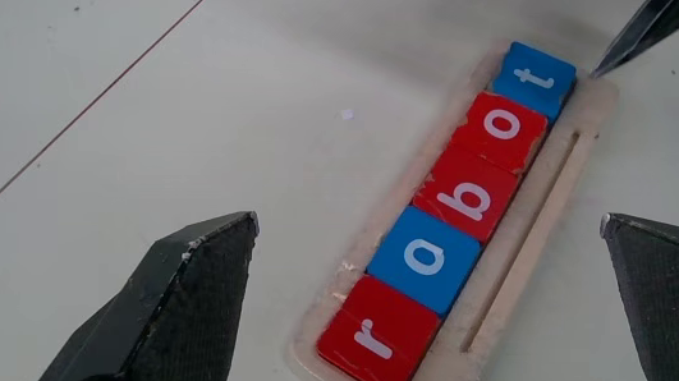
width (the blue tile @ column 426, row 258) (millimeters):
33
